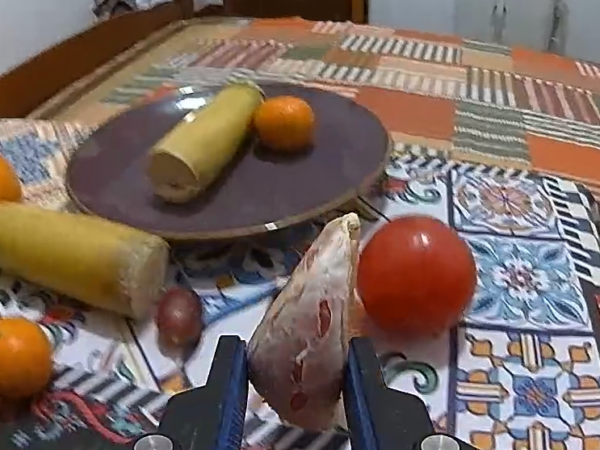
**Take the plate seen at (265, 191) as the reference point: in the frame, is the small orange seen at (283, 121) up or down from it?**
up

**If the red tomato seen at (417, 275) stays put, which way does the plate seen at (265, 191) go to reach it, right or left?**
right

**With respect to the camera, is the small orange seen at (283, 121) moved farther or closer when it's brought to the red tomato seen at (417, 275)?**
closer

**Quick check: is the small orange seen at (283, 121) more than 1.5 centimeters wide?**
yes

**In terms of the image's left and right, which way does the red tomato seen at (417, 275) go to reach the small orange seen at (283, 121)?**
left

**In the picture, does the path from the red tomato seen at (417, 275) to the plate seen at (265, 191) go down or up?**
up

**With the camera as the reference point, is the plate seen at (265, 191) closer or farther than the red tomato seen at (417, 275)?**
farther

